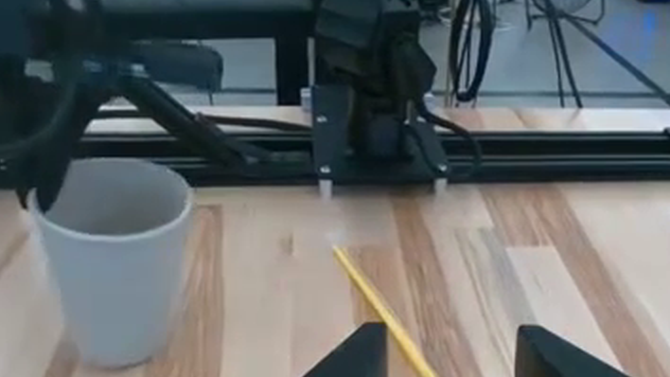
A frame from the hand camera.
Euclidean the cup at [122, 269]–the spot at [110, 137] (centimetres) ... 29.7
measured distance the spot at [411, 127] to the spot at [169, 355] (centimetres) ... 31.3
nearest to cam (the cup at [122, 269]|the spot at [578, 332]) ... cup at [122, 269]
depth at the spot at [411, 127] (centimetres) ... 59.2
depth of the spot at [407, 16] (centimetres) ... 52.4
